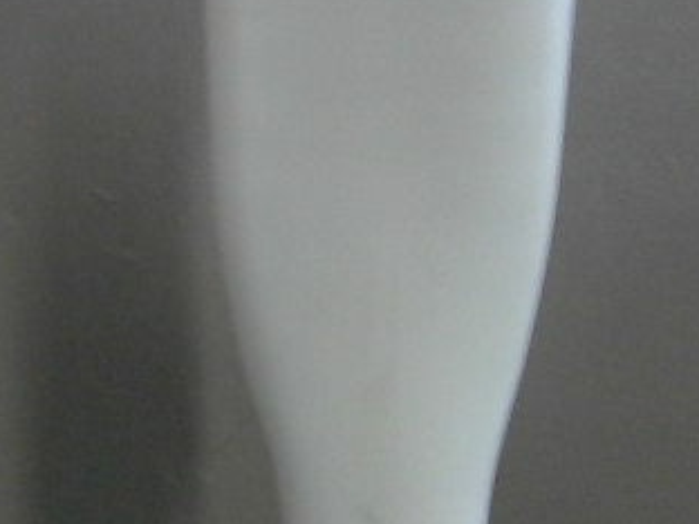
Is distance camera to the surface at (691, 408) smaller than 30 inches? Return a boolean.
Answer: True
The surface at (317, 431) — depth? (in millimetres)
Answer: About 157 millimetres from the camera.
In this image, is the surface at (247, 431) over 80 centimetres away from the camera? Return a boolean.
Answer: False
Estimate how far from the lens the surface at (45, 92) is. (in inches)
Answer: Looks like 12.8 inches.
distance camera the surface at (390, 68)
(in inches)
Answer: It's 6.0 inches away.
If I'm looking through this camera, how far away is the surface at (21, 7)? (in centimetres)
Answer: Looks like 32.0 centimetres.
